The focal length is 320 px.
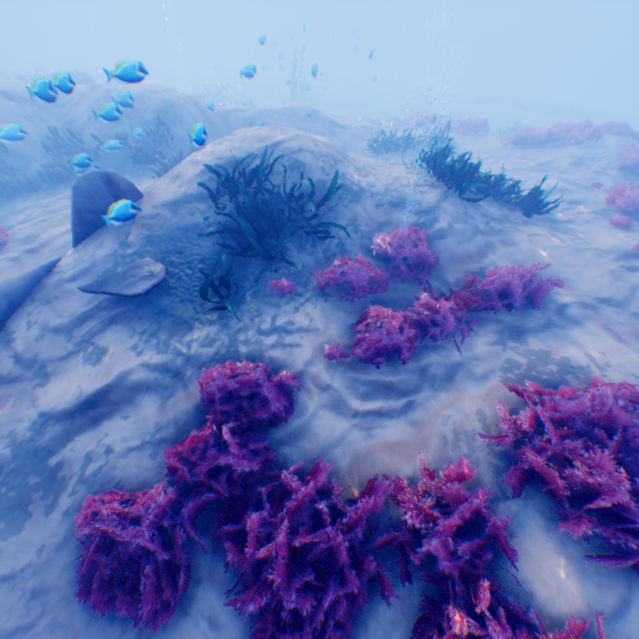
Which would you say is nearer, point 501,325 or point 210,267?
point 501,325

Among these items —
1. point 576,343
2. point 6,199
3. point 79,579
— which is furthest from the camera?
point 6,199

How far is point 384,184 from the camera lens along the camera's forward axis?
26.2ft

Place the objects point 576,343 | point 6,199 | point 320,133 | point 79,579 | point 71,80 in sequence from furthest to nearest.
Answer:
point 320,133 > point 6,199 > point 71,80 > point 576,343 > point 79,579

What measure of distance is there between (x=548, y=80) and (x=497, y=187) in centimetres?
9556

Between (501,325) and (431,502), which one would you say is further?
(501,325)

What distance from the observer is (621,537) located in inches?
116

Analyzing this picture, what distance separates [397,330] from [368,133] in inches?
587

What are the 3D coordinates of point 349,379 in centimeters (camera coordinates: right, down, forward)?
(47, 93, 491)

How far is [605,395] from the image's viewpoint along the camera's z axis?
4004mm

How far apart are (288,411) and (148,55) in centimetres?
9303

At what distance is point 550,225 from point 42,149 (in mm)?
17529

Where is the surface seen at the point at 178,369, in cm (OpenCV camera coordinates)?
(-220, 78, 497)

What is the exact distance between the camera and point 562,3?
67812 millimetres

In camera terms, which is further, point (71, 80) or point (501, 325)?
point (71, 80)

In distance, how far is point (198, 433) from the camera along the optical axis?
412cm

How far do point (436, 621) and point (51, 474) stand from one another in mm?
5031

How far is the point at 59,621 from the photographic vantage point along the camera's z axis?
3.66 metres

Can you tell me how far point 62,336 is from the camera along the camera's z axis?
17.9 ft

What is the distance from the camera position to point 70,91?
20.1 ft

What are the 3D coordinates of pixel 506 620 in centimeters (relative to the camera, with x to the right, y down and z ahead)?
(182, 293, 311)

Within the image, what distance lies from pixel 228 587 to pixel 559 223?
10680 millimetres

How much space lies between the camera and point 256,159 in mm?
7438
